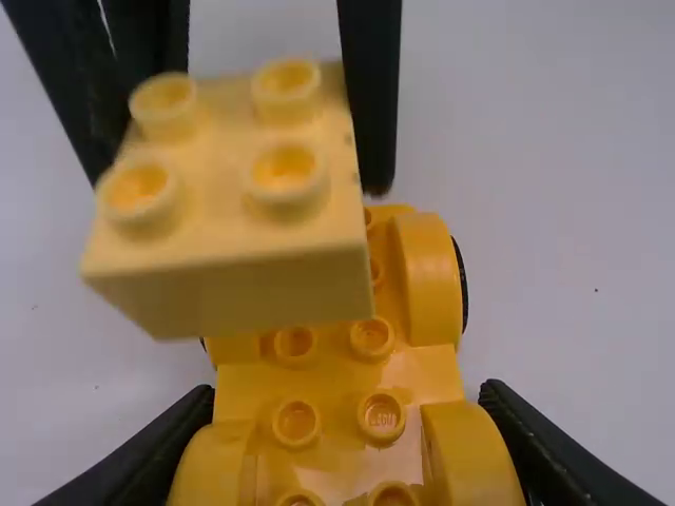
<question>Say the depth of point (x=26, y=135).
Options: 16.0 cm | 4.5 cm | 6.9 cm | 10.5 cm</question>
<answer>16.0 cm</answer>
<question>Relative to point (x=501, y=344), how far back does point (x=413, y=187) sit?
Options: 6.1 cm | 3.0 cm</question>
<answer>3.0 cm</answer>
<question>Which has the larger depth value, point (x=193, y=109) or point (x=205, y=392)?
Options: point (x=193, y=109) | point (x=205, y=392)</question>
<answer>point (x=205, y=392)</answer>
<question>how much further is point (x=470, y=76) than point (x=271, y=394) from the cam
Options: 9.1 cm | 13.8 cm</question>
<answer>9.1 cm</answer>
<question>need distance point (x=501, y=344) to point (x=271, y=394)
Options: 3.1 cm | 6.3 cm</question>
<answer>6.3 cm</answer>
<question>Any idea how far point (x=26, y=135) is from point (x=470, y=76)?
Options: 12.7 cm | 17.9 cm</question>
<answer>17.9 cm</answer>
